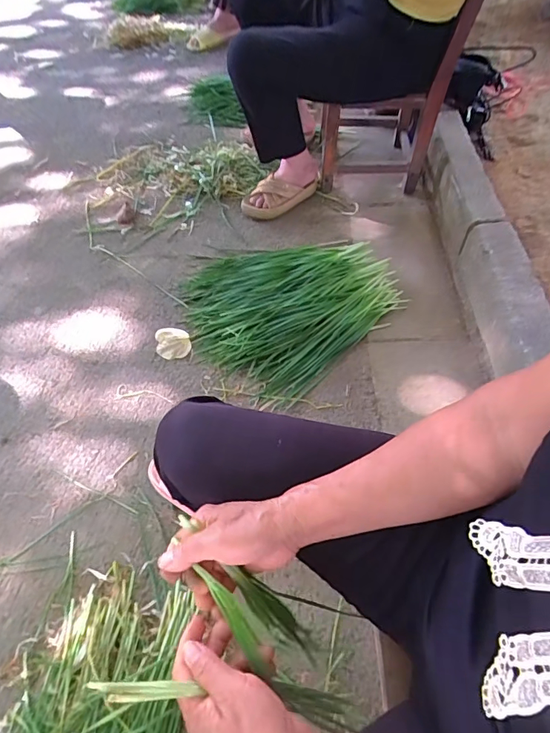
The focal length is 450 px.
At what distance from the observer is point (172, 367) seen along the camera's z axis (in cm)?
99.6

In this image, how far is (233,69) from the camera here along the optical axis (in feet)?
3.13

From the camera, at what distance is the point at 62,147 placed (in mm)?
1540

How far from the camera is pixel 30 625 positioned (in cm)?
72.2

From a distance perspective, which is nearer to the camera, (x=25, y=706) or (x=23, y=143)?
(x=25, y=706)

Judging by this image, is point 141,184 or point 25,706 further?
point 141,184

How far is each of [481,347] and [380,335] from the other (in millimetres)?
228

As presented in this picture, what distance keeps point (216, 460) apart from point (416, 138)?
1.36 metres

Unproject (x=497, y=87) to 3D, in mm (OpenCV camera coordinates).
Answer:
(819, -1026, 1651)

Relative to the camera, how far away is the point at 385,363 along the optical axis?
100.8 centimetres

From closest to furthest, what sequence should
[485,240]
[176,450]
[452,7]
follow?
[176,450] → [485,240] → [452,7]

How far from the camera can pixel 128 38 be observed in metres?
1.99

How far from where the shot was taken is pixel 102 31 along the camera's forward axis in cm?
207.2

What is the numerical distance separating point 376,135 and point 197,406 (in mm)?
1495

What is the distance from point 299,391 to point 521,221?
2.866ft

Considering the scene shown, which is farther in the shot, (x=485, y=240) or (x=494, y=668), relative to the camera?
(x=485, y=240)

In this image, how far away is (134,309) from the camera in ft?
3.58

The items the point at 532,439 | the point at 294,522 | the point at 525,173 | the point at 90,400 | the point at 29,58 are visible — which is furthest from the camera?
the point at 29,58

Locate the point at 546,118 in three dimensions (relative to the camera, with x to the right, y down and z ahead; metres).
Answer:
(1.050, -0.961, 1.735)

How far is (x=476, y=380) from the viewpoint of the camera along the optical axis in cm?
97.5

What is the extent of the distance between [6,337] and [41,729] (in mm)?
781

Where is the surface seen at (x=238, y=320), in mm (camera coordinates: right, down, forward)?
(-84, -104, 1026)

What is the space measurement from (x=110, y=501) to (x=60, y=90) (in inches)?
69.25
